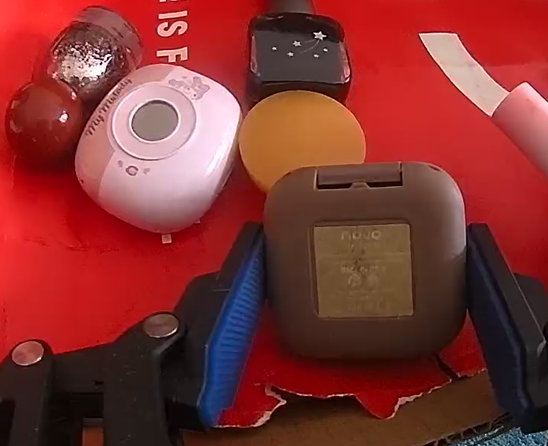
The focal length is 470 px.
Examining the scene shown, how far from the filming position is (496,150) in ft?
0.520

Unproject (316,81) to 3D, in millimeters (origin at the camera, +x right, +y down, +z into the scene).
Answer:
(13, -44, 141)

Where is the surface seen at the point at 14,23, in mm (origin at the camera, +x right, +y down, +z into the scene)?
(-102, -67, 147)

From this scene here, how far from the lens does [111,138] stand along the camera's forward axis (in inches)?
4.95

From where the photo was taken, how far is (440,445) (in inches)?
3.32

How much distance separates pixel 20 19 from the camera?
0.488ft

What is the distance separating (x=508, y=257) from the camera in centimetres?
14.1

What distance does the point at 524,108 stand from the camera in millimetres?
120

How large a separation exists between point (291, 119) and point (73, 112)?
6.7 cm

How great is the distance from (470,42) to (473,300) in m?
0.134

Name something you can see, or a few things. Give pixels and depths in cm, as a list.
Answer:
- orange puck (301, 137): 13.5 cm
- brown case (363, 257): 10.6 cm

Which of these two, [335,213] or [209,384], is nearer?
[209,384]

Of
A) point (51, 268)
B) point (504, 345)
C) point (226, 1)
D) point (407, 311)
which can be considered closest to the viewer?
point (504, 345)

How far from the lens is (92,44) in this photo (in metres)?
0.136

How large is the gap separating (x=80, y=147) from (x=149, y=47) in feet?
0.215

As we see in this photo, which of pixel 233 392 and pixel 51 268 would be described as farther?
pixel 51 268

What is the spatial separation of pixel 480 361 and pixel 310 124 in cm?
8.4

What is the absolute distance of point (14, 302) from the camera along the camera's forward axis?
0.119 meters
